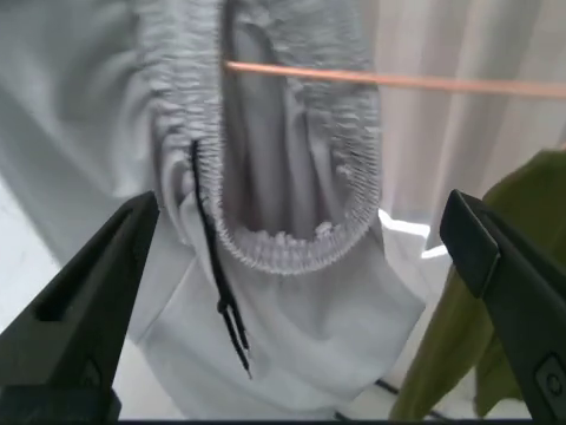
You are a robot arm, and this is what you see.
[request] What is the depth value of the spot at pixel <479, 143>?
[reply] 111.5cm
[request] What's the distance from my viewpoint to the spot at pixel <390, 96>?
[reply] 119.4cm
[request] Compared to the spot at pixel <150, 399>, how much farther from the lens is the spot at pixel <436, 288>?
[reply] 21.2cm
[request] Estimate the distance that separates the spot at pixel <390, 96> and the spot at pixel <436, 288>.
[reply] 66.0cm
[request] Quick one: depth of the spot at pixel <488, 148>?
[reply] 111.2cm
[request] please estimate depth for the spot at pixel <481, 137>
[reply] 109.9cm
[request] What's the camera depth reading for the spot at pixel <478, 149>?
[reply] 112.7cm
